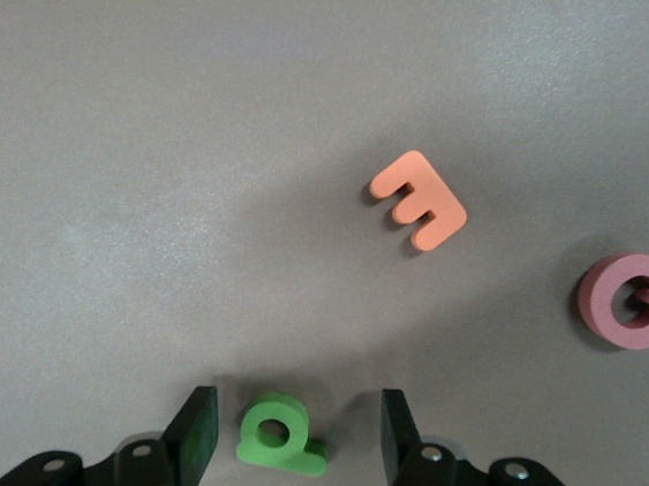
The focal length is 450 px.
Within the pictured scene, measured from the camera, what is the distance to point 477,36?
154 mm

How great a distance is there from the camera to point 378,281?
0.159 meters

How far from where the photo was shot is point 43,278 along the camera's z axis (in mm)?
160

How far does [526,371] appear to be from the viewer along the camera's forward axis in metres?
0.159

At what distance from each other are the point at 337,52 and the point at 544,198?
89mm

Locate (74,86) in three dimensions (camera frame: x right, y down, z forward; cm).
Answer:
(-8.7, -5.5, 15.6)

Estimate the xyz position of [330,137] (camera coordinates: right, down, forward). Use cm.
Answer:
(0.2, -3.7, 15.6)

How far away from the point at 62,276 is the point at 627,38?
0.215 meters

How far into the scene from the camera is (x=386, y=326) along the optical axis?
159 mm

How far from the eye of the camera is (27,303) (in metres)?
0.161

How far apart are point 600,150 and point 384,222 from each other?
0.079m

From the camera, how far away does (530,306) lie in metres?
0.158

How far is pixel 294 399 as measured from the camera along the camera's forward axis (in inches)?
6.34

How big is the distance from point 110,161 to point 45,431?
0.336 feet

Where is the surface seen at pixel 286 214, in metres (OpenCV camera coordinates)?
(-0.013, -0.010, 0.158)

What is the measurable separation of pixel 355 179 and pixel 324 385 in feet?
0.246

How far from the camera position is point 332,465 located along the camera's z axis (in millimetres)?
162

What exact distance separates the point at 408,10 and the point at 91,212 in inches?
5.16
